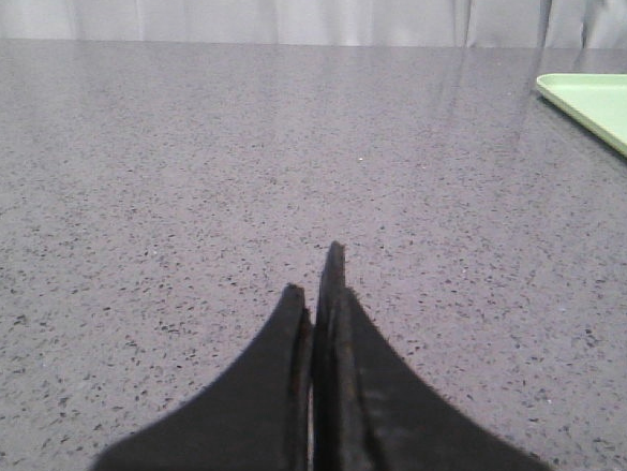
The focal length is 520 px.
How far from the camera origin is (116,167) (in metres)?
0.356

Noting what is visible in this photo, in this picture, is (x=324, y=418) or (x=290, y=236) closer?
(x=324, y=418)

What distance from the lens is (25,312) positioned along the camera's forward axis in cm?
22.7

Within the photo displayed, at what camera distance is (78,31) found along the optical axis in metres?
0.703

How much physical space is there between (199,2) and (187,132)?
0.356 m

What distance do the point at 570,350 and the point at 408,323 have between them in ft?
0.208

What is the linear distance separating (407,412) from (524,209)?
26.5 cm

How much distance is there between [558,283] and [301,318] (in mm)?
182

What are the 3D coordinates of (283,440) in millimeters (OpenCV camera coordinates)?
(-3, 24, 63)

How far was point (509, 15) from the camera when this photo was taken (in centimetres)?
70.2

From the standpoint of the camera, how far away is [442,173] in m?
0.352

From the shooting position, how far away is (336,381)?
88 mm

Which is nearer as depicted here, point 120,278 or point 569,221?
point 120,278

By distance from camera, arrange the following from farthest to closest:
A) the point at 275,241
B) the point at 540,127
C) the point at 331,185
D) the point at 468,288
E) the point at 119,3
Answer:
the point at 119,3
the point at 540,127
the point at 331,185
the point at 275,241
the point at 468,288

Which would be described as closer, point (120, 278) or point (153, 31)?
point (120, 278)

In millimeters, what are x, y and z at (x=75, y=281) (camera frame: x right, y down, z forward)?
(-109, 21, 247)

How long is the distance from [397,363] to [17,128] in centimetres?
42.5

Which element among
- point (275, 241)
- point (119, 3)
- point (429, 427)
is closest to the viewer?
point (429, 427)

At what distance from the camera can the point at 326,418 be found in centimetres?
9.5

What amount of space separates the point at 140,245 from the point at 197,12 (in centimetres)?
52.0

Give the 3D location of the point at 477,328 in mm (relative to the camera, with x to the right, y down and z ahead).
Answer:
(68, 39, 221)

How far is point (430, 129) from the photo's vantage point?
42.8 cm

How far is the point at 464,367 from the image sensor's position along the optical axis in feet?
0.663
